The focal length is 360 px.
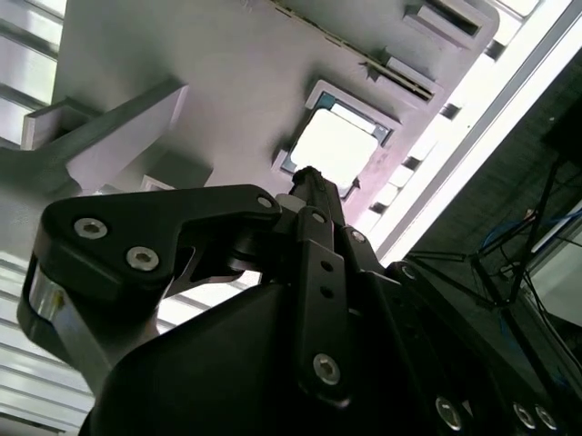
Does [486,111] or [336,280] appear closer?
[336,280]

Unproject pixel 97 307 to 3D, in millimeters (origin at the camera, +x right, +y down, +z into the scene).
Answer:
(-39, 19, 73)

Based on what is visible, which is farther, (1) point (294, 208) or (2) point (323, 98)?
(2) point (323, 98)

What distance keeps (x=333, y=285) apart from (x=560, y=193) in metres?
1.347

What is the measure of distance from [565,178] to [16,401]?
1402 millimetres

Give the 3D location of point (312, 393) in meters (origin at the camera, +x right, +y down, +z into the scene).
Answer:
(0.004, 0.030, 0.060)

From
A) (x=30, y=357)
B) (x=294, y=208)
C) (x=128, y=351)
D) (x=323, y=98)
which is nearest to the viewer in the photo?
(x=128, y=351)

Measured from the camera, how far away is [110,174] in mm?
159

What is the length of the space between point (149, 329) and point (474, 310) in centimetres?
159.7

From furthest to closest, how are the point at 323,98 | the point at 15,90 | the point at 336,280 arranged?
the point at 15,90
the point at 323,98
the point at 336,280

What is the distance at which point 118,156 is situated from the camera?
0.522ft

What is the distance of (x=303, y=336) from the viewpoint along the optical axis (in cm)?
7.0

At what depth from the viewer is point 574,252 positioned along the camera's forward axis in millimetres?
1104

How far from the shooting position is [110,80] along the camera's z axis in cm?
22.0

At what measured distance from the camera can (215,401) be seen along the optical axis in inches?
2.31

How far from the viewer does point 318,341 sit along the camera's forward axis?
7.0 centimetres

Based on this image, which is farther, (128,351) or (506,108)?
(506,108)

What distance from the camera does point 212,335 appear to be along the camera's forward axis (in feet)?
0.228

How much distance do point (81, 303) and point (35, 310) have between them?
0.060 feet

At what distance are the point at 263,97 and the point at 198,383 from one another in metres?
0.189

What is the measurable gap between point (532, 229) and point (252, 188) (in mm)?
1128

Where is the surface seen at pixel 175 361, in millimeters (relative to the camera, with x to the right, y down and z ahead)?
(-19, 25, 61)

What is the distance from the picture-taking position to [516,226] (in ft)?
3.549
